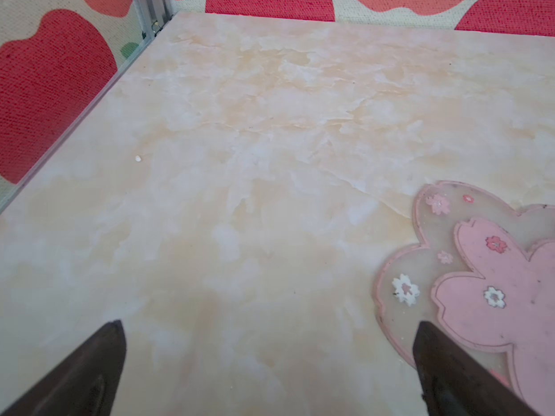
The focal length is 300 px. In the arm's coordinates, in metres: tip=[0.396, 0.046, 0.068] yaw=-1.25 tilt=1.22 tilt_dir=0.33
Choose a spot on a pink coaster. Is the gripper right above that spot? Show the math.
Pink coaster: at (533, 284)
Where the gripper would land: (271, 374)
Error right in the picture: about 0.141 m
Error up in the picture: about 0.037 m
Picture right, in the arm's axes = (cos(yaw), sin(yaw)) = (cos(-1.25), sin(-1.25)) = (0.315, -0.949)
Picture up, in the arm's axes = (-sin(yaw), cos(yaw)) = (0.949, 0.315)
Move = error right * picture right + error up * picture up = 0.141 * (0.315, -0.949) + 0.037 * (0.949, 0.315) = (0.080, -0.122) m
Goal = tip + move = (0.396, 0.046) + (0.080, -0.122) = (0.476, -0.076) m
Distance to move = sqrt(0.080^2 + (-0.122)^2) = 0.146 m
Lined up (within 0.02 m)? 0.146 >= 0.02, so no
